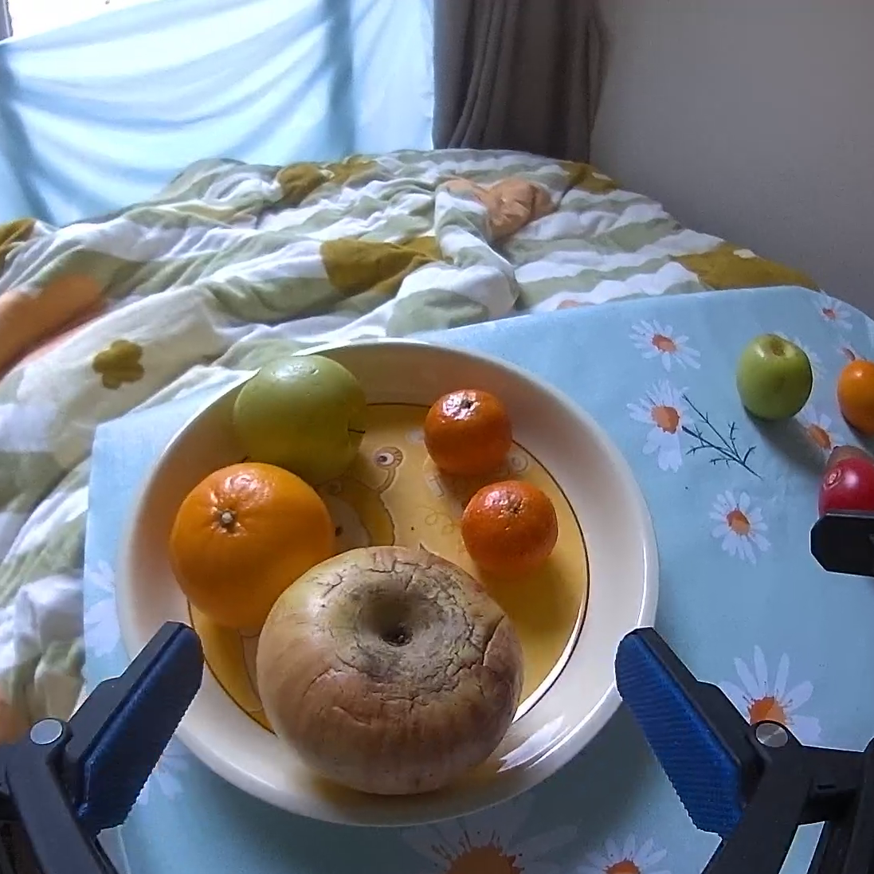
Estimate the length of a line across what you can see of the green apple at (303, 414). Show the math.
Actual span: about 5.2 cm
Opposite edges: (241, 388), (361, 438)
Span in the image = sqrt((361 - 241)^2 + (438 - 388)^2) = 130 px
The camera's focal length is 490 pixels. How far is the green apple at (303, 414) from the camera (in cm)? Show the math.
Distance from the camera = focal length * actual span / span in the image = 490 * 5.2 / 130 = 19.6 cm
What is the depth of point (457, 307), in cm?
49.3
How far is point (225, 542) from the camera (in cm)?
14.3
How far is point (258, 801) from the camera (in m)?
0.140
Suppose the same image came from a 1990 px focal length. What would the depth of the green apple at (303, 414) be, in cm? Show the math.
Distance from the camera = focal length * actual span / span in the image = 1990 * 5.2 / 130 = 79.6 cm
